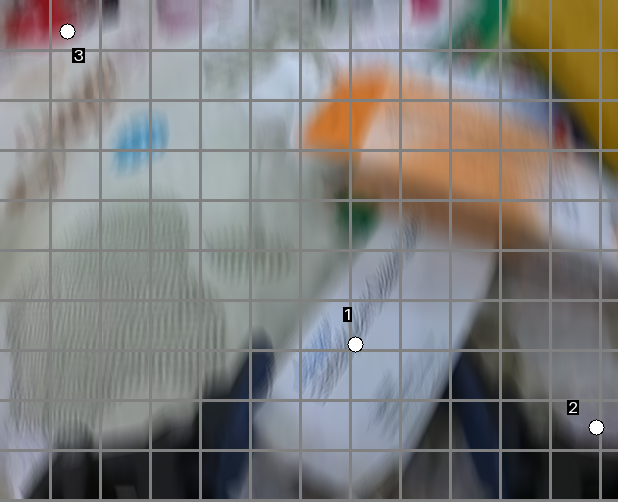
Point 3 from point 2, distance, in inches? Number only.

86.6

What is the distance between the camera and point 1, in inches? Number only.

4.1

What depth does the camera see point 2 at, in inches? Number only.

3.8

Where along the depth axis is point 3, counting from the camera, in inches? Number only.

55.6

